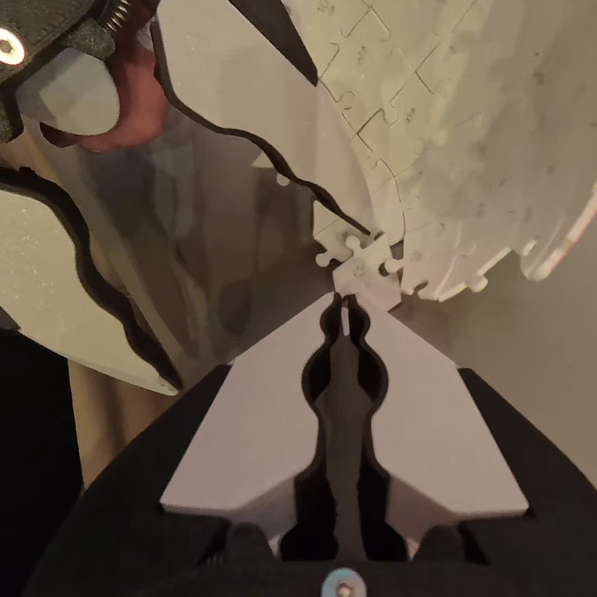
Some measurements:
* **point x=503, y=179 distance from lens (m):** 0.108
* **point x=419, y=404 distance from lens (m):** 0.080
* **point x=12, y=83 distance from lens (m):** 0.099
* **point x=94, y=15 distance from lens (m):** 0.098
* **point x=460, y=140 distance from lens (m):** 0.128
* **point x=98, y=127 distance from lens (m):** 0.125
